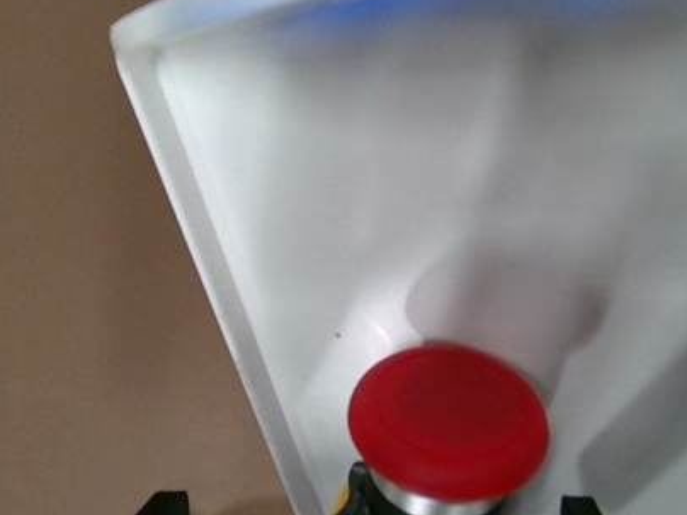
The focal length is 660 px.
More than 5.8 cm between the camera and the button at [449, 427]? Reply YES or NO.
YES
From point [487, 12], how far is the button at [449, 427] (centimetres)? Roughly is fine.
8 cm
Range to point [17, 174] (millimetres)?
336 mm
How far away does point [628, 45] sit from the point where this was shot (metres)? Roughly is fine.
0.12 m
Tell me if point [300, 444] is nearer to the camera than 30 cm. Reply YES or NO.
YES
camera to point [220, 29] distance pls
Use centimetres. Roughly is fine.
13 cm
